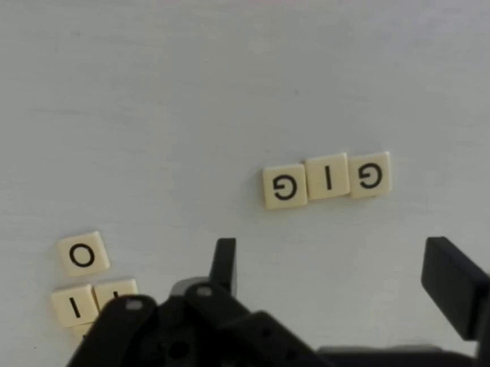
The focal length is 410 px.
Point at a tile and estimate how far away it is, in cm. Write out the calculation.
Location: (81, 249)
Edge pixels: (61, 260), (104, 249)
Size in the image = sqrt((104 - 61)^2 + (260 - 249)^2) = 44 px
True size: about 1.9 cm
Depth = focal length * true size / size in the image = 410 * 1.9 / 44 = 17.7 cm
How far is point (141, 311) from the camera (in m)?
0.108
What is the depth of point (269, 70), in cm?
16.9
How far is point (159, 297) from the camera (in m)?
0.197
